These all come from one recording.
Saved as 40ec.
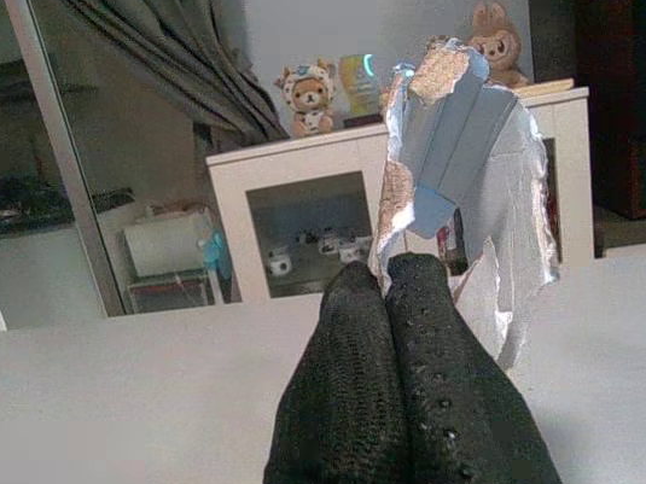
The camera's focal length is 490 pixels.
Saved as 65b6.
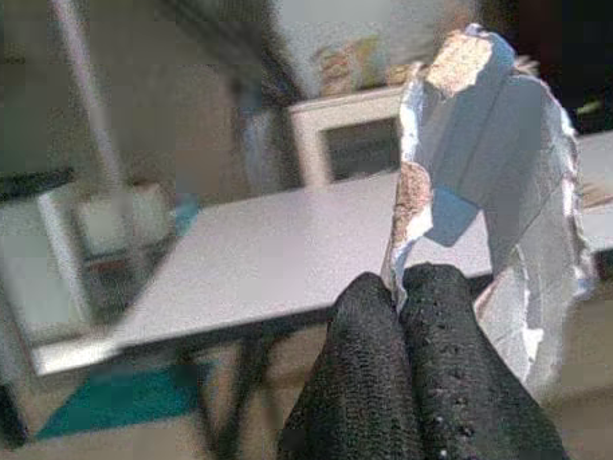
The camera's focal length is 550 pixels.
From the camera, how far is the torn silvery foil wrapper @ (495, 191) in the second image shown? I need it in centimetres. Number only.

13.4

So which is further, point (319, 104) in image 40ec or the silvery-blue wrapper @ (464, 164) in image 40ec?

point (319, 104) in image 40ec

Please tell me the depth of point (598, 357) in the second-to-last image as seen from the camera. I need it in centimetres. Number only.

35.9

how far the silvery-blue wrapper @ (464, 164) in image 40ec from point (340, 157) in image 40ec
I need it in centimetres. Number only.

82.0

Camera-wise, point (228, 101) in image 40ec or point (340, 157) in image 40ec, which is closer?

point (340, 157) in image 40ec

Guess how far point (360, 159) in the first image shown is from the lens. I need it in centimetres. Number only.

94.3

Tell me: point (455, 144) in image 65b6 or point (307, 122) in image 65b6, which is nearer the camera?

point (455, 144) in image 65b6

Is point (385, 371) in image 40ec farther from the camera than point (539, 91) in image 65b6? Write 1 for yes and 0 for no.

0

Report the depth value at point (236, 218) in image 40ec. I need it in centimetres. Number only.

99.2

